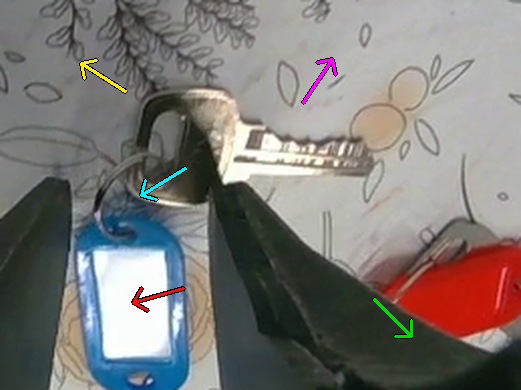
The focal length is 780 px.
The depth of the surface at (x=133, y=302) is 0.161 m.
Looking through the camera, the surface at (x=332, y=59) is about 0.153 m away.
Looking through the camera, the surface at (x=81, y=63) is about 0.135 m away.
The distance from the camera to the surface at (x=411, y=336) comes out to 0.082 m.
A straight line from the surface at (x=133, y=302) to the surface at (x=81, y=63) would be 0.052 m long.
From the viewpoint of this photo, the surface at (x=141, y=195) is 0.152 m away.
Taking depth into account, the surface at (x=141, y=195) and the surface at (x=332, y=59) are 0.046 m apart.
